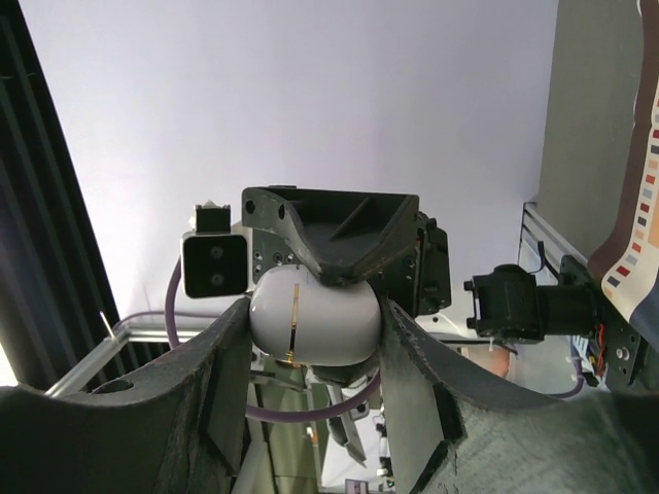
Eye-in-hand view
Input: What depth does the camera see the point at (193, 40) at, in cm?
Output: Measured from the camera, the point at (193, 40) is 71.3cm away.
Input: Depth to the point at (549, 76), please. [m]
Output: The distance from the camera to the point at (549, 76) is 0.660m.
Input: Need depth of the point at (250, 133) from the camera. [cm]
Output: Seen from the camera, the point at (250, 133) lies at a depth of 76.4cm.
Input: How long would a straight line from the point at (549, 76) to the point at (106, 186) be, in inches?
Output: Measured in 3D, the distance from the point at (549, 76) to the point at (106, 186) is 34.3in.
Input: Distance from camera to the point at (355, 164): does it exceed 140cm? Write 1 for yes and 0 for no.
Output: 0
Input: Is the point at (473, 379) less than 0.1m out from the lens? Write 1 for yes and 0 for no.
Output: 1
